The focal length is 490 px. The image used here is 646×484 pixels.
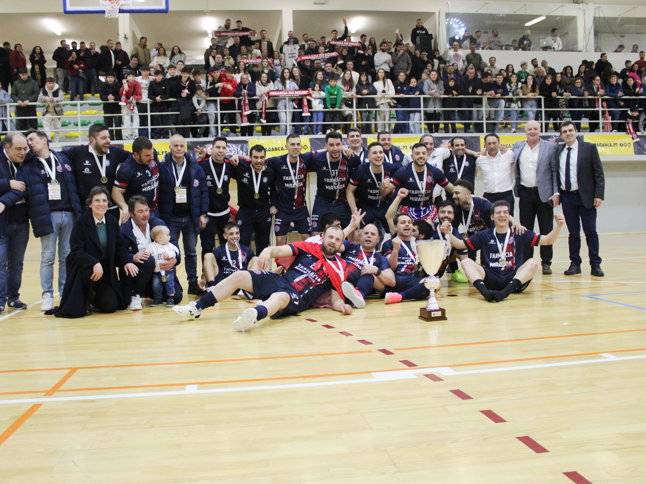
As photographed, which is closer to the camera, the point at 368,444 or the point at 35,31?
the point at 368,444

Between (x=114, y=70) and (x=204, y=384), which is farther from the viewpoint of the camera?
(x=114, y=70)

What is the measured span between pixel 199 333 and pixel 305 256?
1.37m

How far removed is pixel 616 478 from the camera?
5.93 ft

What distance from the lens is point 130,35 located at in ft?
53.8

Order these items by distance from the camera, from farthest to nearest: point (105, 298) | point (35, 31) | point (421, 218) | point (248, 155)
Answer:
1. point (35, 31)
2. point (248, 155)
3. point (421, 218)
4. point (105, 298)

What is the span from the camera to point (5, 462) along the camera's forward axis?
199 cm

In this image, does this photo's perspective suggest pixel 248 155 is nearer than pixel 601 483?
No

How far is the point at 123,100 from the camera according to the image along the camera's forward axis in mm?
11945

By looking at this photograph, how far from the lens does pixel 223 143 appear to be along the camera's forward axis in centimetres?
648

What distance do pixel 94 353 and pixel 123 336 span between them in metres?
0.53

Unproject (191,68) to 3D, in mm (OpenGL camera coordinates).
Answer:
(-3810, 5044, -14205)

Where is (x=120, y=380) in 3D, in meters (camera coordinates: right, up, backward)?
(-1.26, -0.86, -3.02)

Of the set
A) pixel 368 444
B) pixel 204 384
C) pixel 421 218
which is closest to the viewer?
pixel 368 444

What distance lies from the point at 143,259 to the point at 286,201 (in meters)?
2.09

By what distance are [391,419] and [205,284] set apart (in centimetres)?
433

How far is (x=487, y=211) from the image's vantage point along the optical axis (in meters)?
6.55

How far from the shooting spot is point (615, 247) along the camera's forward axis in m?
10.9

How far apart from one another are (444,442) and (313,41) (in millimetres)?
14825

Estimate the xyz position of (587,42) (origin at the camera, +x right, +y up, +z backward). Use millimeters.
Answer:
(9220, 6969, -17472)

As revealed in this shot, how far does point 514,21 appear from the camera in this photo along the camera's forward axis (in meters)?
17.0

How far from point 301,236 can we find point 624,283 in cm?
427

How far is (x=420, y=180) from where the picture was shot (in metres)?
6.41
